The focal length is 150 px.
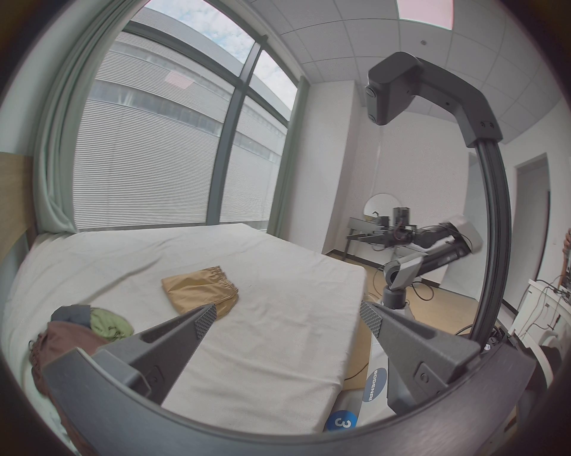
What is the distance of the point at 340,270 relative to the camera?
105.7cm

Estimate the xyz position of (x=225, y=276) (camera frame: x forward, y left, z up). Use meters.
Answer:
(0.600, 0.249, -0.199)

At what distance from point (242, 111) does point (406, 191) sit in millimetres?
2692

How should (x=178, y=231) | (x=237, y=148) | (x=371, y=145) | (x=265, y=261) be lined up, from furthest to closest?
(x=371, y=145)
(x=237, y=148)
(x=178, y=231)
(x=265, y=261)

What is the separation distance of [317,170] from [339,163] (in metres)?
0.328

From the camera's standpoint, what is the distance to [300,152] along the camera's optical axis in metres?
2.162

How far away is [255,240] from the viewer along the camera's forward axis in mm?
1318

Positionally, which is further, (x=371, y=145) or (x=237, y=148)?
(x=371, y=145)

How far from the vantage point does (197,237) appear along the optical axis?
1.073 metres

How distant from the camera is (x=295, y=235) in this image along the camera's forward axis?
2.320 meters

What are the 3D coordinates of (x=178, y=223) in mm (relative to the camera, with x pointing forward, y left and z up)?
(1278, 1009, 43)

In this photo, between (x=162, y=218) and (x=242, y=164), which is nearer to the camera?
(x=162, y=218)

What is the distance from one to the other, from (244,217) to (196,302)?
1.603m

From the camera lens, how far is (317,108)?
198.8 cm

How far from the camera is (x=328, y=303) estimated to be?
2.090ft

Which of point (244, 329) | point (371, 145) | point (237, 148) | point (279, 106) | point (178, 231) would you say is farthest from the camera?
point (371, 145)

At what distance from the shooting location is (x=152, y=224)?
1.059 m

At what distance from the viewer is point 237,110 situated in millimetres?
1346

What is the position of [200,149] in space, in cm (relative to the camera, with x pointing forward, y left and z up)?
(128.3, 82.2, 76.6)

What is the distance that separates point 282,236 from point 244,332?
200.6 centimetres

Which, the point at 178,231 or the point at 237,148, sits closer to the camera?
the point at 178,231

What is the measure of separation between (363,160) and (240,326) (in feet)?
9.409

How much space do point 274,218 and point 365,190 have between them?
1617 mm
